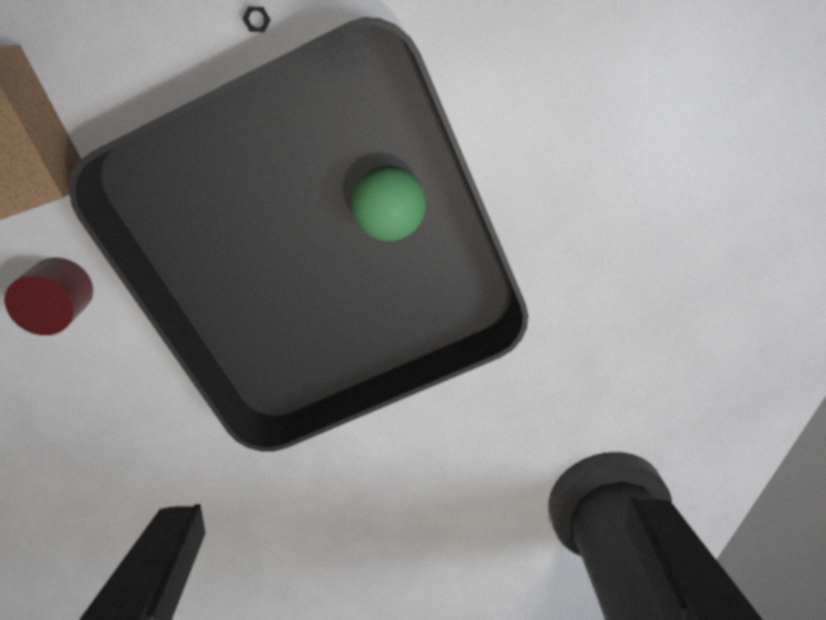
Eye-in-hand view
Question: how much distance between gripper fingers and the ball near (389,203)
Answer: 0.247 m.

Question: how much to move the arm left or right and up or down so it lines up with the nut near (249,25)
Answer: Left by 0.086 m, up by 0.090 m.

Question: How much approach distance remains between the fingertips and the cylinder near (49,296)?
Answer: 0.250 m.

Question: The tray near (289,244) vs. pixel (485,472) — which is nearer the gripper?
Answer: The tray near (289,244).

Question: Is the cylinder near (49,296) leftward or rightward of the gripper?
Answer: Left.

